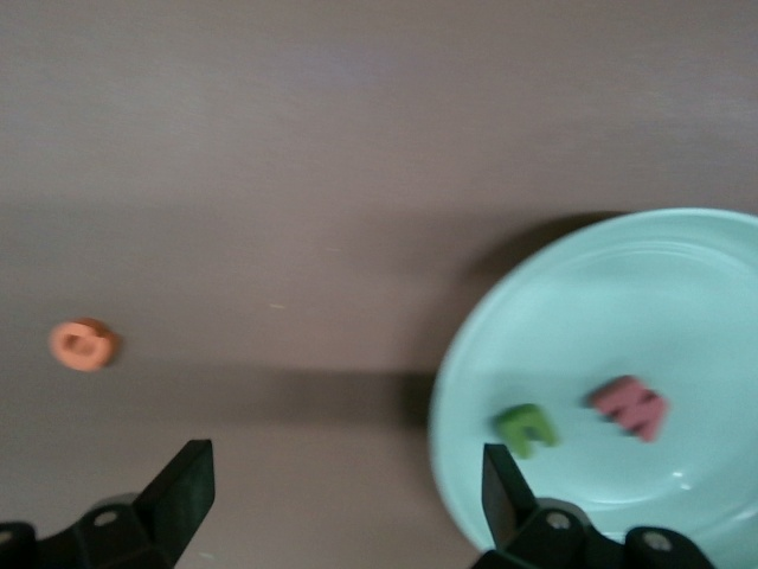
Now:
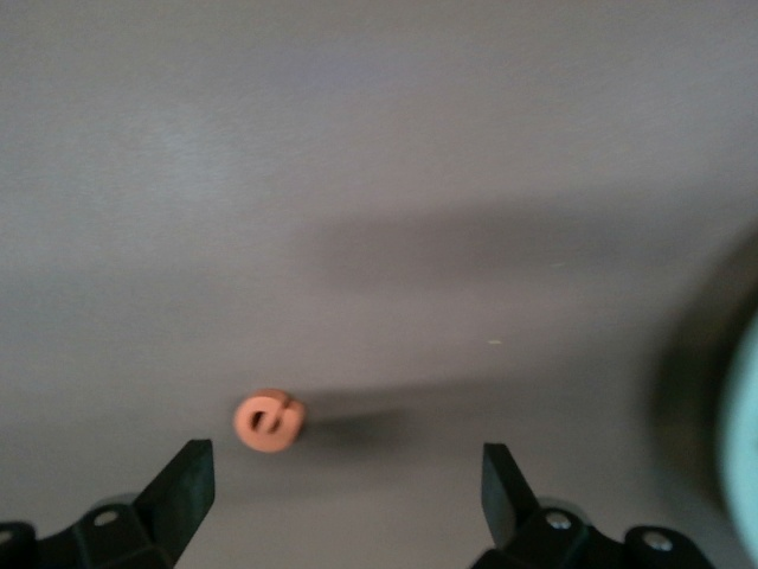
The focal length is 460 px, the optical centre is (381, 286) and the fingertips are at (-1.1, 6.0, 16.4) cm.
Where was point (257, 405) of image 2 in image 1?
[74, 330]
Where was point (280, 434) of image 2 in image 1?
[91, 357]
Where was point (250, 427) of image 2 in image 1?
[64, 346]
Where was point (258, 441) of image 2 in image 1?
[70, 359]
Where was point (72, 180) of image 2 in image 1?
out of view
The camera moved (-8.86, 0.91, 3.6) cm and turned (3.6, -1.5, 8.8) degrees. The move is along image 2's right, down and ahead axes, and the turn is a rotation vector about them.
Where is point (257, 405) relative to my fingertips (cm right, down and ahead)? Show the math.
Same point in image 1: (74, 330)
Lens distortion: small
Without the rotation = (74, 330) rotated by (-3.6, 1.5, -8.8) degrees = (100, 404)
Parallax in x = 100 − 257 = -157 px
Pixels from centre = 100 − 381 = -281 px
Depth = (focal length × move right − pixels from centre × move ahead) ÷ parallax = (460 × (-8.86) − (-281) × 3.6) ÷ (-157) = (-4075.6 − (-1011.6)) ÷ (-157) = -3064 ÷ (-157) = 19.5 cm
Right of the camera = (x − centre x) × depth ÷ focal length = (257 − 381) × 19.5 ÷ 460 = -5.3 cm
Down from the camera = (y − centre y) × depth ÷ focal length = (405 − 286) × 19.5 ÷ 460 = 5.0 cm
Offset = (right, down, depth) − fingertips = (-5.3, 5.0, 19.5) − (-1.1, 6.0, 16.4) = (-4.2, -1.0, 3.1) cm
Is that point where the fingertips would close? no
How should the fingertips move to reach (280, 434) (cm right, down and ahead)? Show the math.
Same point in image 1: (91, 357)
Lens distortion: small
Without the rotation = (91, 357) rotated by (-3.6, 1.5, -8.8) degrees = (120, 428)
Parallax in x = 120 − 280 = -160 px
Pixels from centre = 120 − 381 = -261 px
Depth = (focal length × move right − pixels from centre × move ahead) ÷ parallax = (460 × (-8.86) − (-261) × 3.6) ÷ (-160) = (-4075.6 − (-939.6)) ÷ (-160) = -3136 ÷ (-160) = 19.6 cm
Right of the camera = (x − centre x) × depth ÷ focal length = (280 − 381) × 19.6 ÷ 460 = -4.3 cm
Down from the camera = (y − centre y) × depth ÷ focal length = (434 − 286) × 19.6 ÷ 460 = 6.3 cm
Offset = (right, down, depth) − fingertips = (-4.3, 6.3, 19.6) − (-1.1, 6.0, 16.4) = (-3.2, 0.3, 3.2) cm
Is that point where the fingertips would close? no
